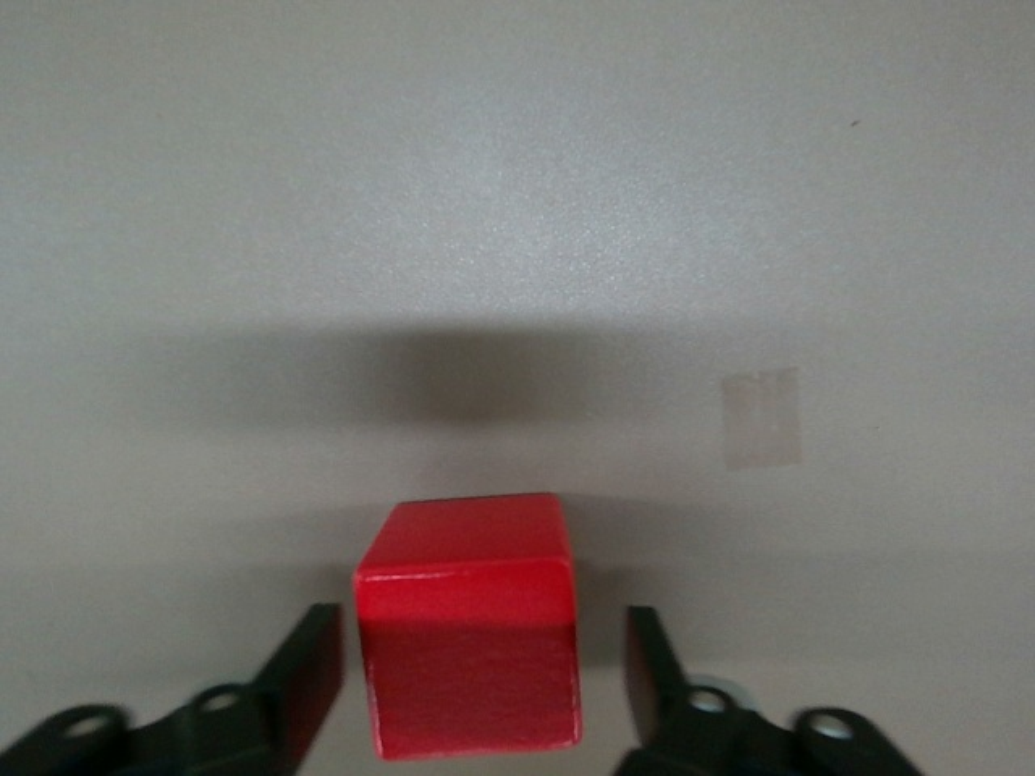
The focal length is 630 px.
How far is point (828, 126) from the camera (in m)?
0.174
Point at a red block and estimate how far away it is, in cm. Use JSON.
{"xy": [464, 581], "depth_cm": 14.3}
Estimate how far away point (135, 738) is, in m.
0.105
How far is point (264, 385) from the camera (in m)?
0.183
